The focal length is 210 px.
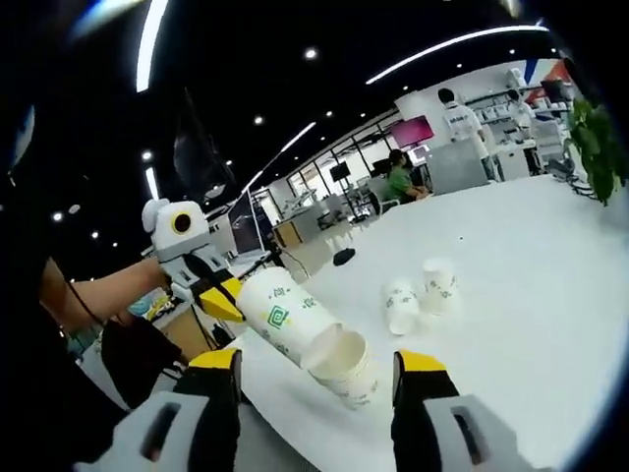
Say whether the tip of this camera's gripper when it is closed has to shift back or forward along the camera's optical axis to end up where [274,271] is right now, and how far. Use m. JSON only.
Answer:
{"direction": "forward", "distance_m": 0.065}

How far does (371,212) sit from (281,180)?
2.552 metres

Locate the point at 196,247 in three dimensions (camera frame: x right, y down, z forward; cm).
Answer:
(-15.7, -0.6, 23.8)

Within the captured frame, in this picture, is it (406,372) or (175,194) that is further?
(175,194)

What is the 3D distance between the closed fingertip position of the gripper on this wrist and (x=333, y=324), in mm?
32

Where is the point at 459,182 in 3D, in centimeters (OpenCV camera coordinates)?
(104.5, -50.7, 117.6)

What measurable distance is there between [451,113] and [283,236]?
4.406 m

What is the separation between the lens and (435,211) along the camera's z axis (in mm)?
782

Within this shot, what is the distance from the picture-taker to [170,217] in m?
0.198

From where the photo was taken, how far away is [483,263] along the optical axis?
34.3cm

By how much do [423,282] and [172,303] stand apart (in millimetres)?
2271

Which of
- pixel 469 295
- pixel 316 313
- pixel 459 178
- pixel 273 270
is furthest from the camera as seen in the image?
pixel 459 178

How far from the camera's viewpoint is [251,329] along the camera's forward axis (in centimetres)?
58.8

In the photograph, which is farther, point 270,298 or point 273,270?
point 273,270

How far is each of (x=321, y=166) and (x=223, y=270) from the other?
18.259 ft

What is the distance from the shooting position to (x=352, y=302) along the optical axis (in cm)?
48.8

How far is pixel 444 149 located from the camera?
1197 millimetres

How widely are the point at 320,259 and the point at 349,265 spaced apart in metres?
2.764

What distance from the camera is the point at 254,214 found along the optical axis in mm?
706

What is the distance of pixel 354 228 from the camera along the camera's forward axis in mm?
4367

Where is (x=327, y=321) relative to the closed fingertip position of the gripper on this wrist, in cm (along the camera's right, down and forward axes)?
(-0.2, 0.0, 3.1)

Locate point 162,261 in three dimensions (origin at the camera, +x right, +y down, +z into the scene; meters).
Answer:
(-0.189, 0.011, 0.205)

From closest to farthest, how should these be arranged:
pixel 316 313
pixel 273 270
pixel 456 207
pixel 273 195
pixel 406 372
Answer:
pixel 406 372
pixel 316 313
pixel 273 270
pixel 456 207
pixel 273 195

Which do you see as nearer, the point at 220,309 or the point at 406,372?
the point at 406,372

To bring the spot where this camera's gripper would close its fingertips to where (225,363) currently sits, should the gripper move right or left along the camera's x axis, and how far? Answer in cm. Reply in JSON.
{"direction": "left", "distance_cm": 5.6}

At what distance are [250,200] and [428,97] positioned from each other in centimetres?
495.3

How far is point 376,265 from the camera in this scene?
0.604 m
